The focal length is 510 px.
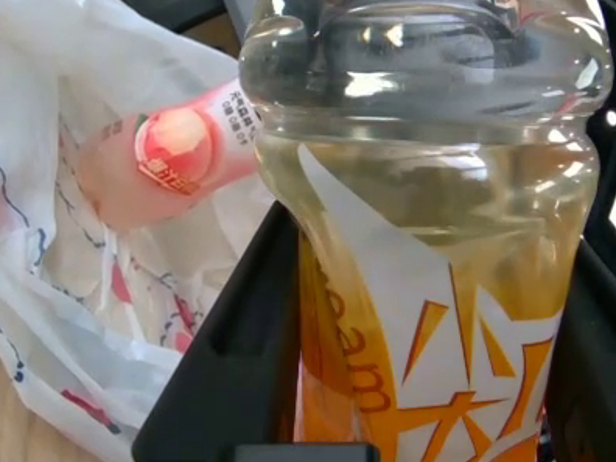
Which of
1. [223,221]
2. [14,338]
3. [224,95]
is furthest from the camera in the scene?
[223,221]

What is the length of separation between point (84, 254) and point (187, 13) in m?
0.565

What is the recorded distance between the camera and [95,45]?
331 millimetres

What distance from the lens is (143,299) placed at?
13.57 inches

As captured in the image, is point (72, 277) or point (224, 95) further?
point (224, 95)

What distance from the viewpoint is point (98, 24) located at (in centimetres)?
32.7

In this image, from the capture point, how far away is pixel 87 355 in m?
0.230

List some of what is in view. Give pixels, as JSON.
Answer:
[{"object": "bottle", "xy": [428, 240]}]

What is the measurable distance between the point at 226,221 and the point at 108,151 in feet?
0.460

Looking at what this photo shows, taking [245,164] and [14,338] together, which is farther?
[245,164]

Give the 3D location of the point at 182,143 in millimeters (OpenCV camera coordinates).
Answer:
(-76, -54, 328)

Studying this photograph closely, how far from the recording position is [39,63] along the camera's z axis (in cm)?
30.7

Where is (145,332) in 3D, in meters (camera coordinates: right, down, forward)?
(-0.098, 0.062, 0.329)

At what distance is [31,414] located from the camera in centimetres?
21.1

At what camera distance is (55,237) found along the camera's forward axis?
0.283m

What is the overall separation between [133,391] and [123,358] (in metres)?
0.017

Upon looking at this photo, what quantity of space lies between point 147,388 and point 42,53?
196 millimetres

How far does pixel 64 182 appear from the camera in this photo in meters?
0.323
